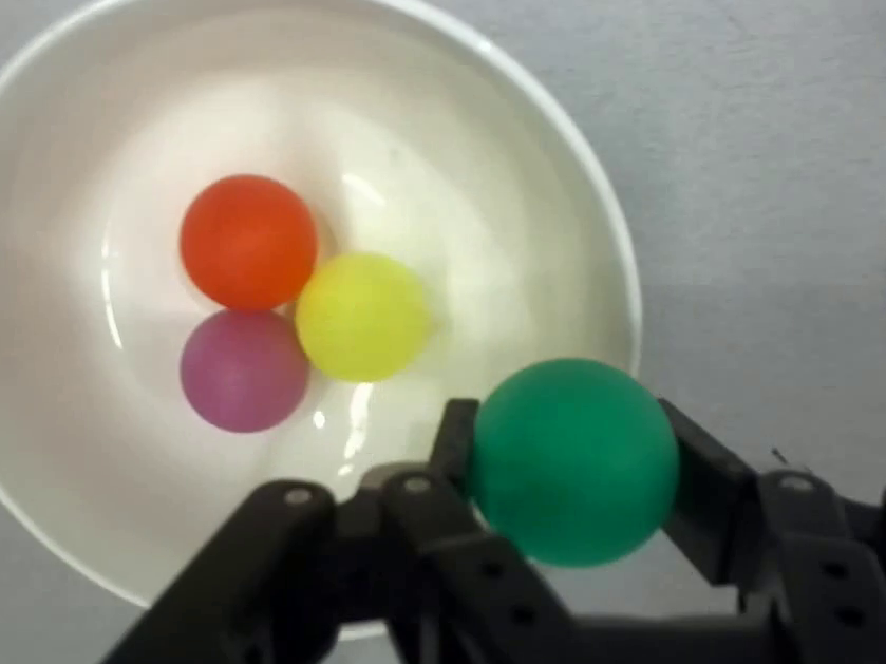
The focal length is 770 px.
distance the red-orange ball located at column 248, row 229 to the yellow ball located at column 360, row 319 ... 0.038 meters.
true width of the green ball located at column 571, row 485 ... 0.041 meters.
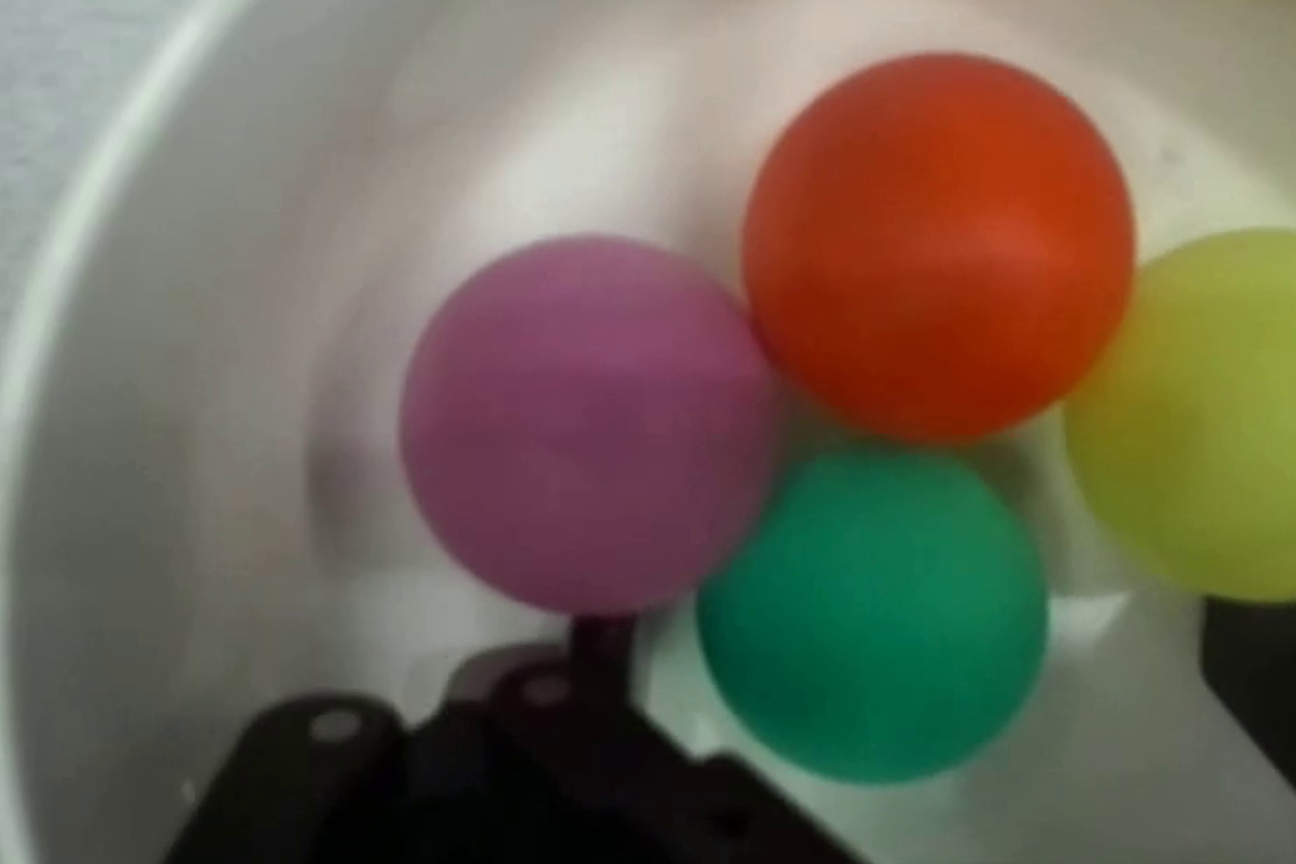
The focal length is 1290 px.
distance the red-orange ball located at column 942, row 206 to the purple ball located at column 590, row 425 ... 0.039 meters.
